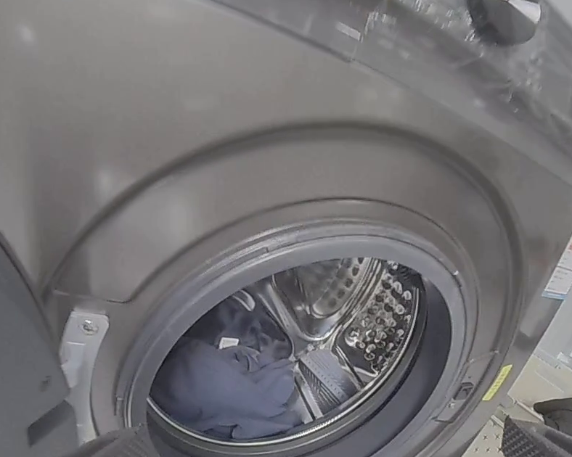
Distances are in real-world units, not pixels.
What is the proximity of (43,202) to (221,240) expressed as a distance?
0.10 m

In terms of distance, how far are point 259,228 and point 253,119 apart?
0.07m

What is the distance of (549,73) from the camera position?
0.23 m

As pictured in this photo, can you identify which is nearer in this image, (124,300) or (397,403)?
(124,300)

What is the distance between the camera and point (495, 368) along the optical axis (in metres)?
0.38

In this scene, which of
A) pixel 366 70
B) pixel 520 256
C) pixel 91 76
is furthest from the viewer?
pixel 520 256

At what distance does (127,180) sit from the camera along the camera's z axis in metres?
0.19

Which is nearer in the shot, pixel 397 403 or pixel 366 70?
pixel 366 70

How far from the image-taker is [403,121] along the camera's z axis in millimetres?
217

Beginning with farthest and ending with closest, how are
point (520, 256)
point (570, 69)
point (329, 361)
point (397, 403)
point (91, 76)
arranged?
point (329, 361)
point (397, 403)
point (520, 256)
point (570, 69)
point (91, 76)

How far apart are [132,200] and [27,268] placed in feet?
0.23

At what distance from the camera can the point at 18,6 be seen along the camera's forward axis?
5.39 inches

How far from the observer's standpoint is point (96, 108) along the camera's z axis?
0.549ft

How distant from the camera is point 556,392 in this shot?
80.7cm

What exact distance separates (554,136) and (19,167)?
0.36 meters

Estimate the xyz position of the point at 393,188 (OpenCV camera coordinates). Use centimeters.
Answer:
(7.2, -2.7, 24.7)

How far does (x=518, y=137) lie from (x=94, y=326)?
321 millimetres

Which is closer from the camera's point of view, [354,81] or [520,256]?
[354,81]

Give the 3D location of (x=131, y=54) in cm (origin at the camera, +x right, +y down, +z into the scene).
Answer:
(-7.2, -8.1, 16.2)

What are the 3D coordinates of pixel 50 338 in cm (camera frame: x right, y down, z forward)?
(-11.1, 5.0, 15.8)

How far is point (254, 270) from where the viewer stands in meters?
0.23

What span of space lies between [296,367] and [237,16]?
0.58 meters

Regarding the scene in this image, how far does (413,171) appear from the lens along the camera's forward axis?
0.801 ft
